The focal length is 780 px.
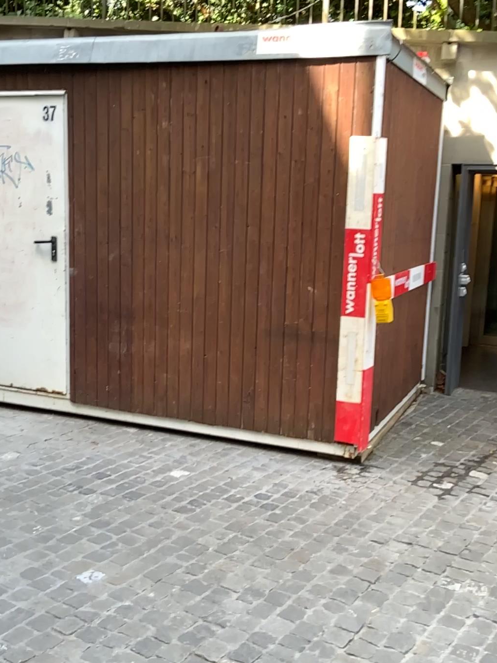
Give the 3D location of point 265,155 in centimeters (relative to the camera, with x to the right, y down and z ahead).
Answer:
(10, -102, 453)

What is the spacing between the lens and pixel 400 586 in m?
3.14

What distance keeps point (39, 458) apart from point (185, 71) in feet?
8.00

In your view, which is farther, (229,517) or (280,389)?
(280,389)

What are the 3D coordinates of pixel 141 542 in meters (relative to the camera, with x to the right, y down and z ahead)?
(-0.47, 0.94, 3.46)

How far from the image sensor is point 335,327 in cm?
450

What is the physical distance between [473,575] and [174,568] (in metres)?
1.25

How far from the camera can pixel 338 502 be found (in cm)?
400

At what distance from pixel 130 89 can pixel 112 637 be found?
334 centimetres

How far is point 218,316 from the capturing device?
4.80 metres

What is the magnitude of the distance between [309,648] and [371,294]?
217 centimetres

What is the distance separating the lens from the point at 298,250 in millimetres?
4530

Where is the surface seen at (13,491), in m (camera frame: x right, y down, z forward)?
(-1.20, 0.82, 3.99)

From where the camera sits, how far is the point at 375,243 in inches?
179

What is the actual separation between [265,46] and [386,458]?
252cm

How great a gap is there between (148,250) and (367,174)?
1.44 m

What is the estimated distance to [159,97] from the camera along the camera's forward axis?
4.76 metres

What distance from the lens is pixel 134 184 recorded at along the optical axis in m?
4.89

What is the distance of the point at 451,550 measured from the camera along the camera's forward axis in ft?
11.5
